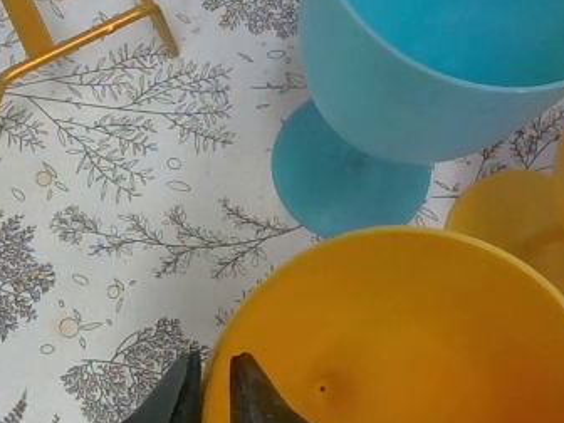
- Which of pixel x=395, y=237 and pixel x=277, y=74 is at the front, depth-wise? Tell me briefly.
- It looks like pixel x=395, y=237 is nearer.
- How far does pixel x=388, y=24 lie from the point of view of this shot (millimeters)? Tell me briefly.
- Looks like 248 mm.
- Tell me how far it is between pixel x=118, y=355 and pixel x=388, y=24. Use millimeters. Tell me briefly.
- About 176 mm, straight-line.
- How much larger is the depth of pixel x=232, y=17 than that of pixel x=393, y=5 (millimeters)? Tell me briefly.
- That's about 95 mm.
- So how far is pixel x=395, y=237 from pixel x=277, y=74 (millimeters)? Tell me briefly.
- Straight line: 201 mm.
